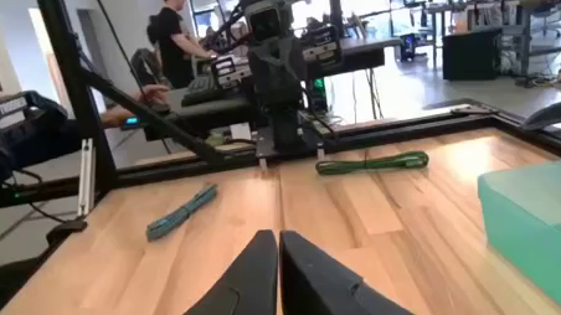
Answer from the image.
Input: Which one is deeper in the image, point (93, 127) or point (174, 102)?
Output: point (174, 102)
Input: Which one is deeper in the image, point (16, 8) or point (190, 118)?
Output: point (16, 8)
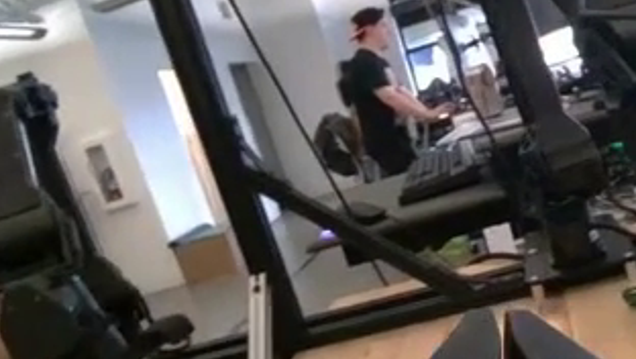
Input: Which one is deeper in the image, point (109, 137) or point (488, 162)?
Output: point (109, 137)
Input: Which one is deeper in the image, point (235, 343) or point (329, 3)?
Output: point (329, 3)
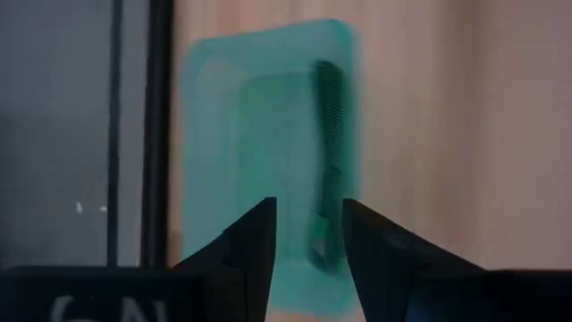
Input: Which one is deeper in the image, point (143, 121) or point (318, 229)?
Output: point (143, 121)
Input: Which one is deeper in the image, point (423, 189) or point (185, 135)?
Output: point (185, 135)
